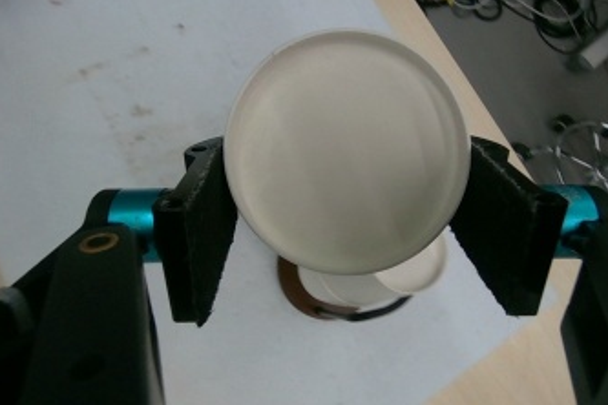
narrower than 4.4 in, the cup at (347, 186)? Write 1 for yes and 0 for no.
1
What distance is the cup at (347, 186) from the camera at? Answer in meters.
0.099 m, roughly.
